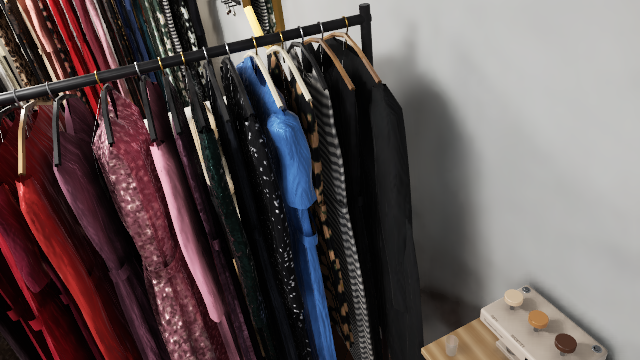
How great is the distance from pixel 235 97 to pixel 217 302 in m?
0.49

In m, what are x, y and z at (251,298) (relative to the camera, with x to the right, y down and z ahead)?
(-0.166, 0.287, 1.115)

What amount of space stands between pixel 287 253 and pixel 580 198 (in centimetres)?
63.1

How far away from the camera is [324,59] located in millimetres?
1272

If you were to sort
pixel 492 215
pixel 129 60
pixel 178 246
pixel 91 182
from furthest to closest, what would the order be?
pixel 129 60, pixel 492 215, pixel 178 246, pixel 91 182

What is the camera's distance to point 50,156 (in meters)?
1.00

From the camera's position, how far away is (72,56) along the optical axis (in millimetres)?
3010

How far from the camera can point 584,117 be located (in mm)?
837

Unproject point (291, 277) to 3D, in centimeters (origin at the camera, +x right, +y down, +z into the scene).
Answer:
(-7.0, 23.8, 112.5)

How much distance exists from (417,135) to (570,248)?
547 mm

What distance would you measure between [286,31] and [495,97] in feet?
1.64

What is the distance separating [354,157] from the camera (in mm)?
1109

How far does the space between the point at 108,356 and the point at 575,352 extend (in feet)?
3.34

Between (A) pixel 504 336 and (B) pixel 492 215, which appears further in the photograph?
(B) pixel 492 215

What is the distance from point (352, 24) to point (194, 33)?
8.185 feet

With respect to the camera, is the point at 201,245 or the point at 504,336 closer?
the point at 504,336

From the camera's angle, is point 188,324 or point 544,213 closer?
point 544,213

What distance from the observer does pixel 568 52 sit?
0.82 metres

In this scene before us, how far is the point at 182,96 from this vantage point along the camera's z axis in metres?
3.52

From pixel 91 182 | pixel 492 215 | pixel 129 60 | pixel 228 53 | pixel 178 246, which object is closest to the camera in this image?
pixel 91 182

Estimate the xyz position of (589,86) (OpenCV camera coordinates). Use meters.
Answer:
(0.472, -0.164, 0.806)

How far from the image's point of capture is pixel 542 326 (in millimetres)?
976

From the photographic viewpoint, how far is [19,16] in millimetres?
2879
